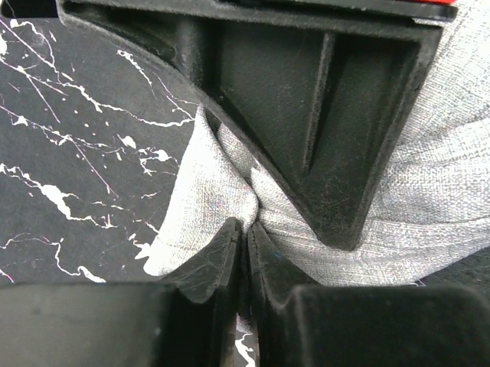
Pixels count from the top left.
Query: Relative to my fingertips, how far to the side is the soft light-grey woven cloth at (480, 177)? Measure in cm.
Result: My estimate is 7.4 cm to the right.
